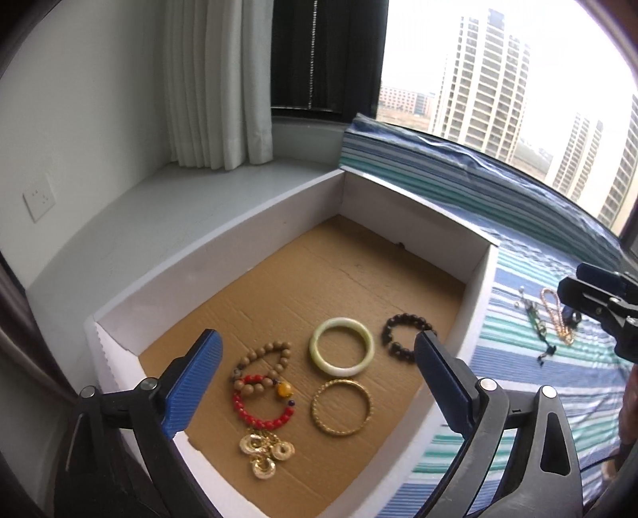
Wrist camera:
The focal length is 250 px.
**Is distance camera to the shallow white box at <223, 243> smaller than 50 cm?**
yes

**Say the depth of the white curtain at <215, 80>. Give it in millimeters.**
approximately 470 mm

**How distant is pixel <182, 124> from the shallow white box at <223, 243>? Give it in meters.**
approximately 0.560 m

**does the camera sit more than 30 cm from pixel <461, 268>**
yes

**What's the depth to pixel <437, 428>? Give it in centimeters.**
approximately 14.0 cm

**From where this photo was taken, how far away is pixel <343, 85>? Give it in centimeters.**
approximately 61.9 cm

